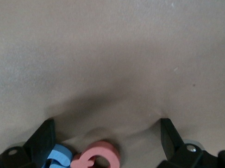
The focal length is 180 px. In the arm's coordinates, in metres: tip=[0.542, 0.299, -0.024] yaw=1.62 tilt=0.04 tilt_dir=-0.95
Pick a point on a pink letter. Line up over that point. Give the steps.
Pink letter: pixel (97, 157)
Where the gripper would land: (107, 123)
Error right in the image ~ -0.007 m
Error up in the image ~ -0.020 m
Image right, in the arm's axes = (cos(yaw), sin(yaw)) = (cos(1.62), sin(1.62)) = (-0.049, 0.999)
Image up, in the arm's axes = (-sin(yaw), cos(yaw)) = (-0.999, -0.049)
Move = error right * image right + error up * image up = -0.007 * (-0.049, 0.999) + (-0.020) * (-0.999, -0.049) = (0.020, -0.006) m
Target = tip + move = (0.542, 0.299) + (0.020, -0.006) = (0.562, 0.293) m
Distance to move = sqrt(0.020**2 + (-0.006)**2) = 0.021 m
Lined up to begin with (within 0.02 m)? 0.021 >= 0.02, so no
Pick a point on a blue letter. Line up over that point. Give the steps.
Blue letter: pixel (58, 158)
Where the gripper would land: (107, 123)
Error right in the image ~ -0.038 m
Error up in the image ~ -0.016 m
Image right, in the arm's axes = (cos(yaw), sin(yaw)) = (cos(1.62), sin(1.62)) = (-0.049, 0.999)
Image up, in the arm's axes = (-sin(yaw), cos(yaw)) = (-0.999, -0.049)
Move = error right * image right + error up * image up = -0.038 * (-0.049, 0.999) + (-0.016) * (-0.999, -0.049) = (0.018, -0.037) m
Target = tip + move = (0.542, 0.299) + (0.018, -0.037) = (0.560, 0.262) m
Distance to move = sqrt(0.018**2 + (-0.037)**2) = 0.041 m
Lined up to begin with (within 0.02 m)? 0.041 >= 0.02, so no
